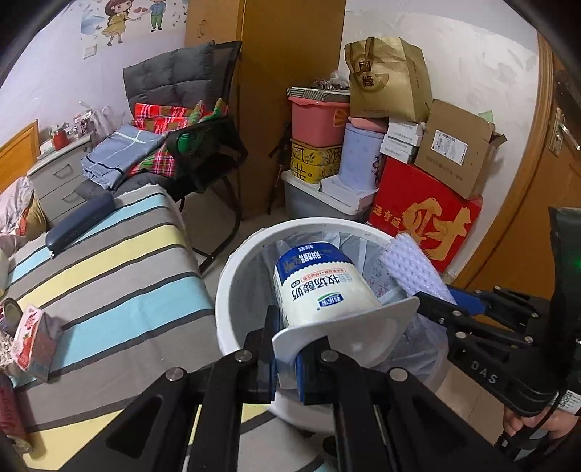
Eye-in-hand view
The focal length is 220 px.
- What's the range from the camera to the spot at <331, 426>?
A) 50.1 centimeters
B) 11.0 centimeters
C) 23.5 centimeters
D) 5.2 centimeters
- B
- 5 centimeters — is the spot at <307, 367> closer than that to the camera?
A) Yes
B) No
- B
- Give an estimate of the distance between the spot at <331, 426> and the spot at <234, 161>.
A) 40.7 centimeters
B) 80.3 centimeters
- B
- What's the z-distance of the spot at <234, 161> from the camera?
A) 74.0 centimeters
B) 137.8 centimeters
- A
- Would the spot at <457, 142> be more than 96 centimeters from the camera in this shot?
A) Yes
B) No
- B
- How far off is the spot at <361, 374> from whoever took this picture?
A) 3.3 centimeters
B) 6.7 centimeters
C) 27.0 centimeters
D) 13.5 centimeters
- B
